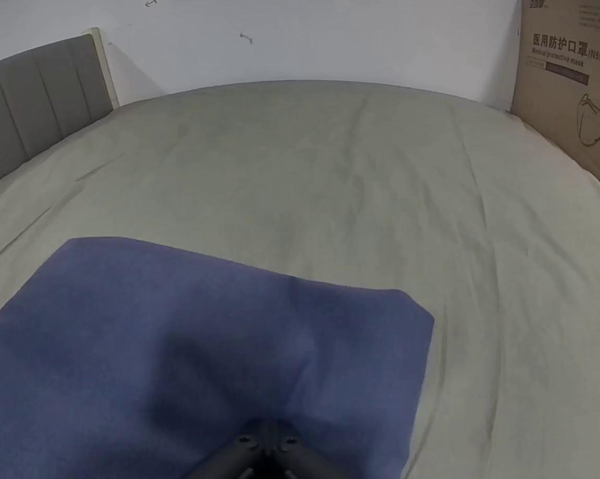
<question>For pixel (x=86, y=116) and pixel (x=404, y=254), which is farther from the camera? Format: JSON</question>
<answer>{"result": "pixel (x=86, y=116)"}</answer>
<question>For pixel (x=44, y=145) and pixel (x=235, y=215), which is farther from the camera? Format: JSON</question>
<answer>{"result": "pixel (x=44, y=145)"}</answer>
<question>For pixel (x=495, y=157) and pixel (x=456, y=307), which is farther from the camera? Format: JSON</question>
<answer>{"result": "pixel (x=495, y=157)"}</answer>
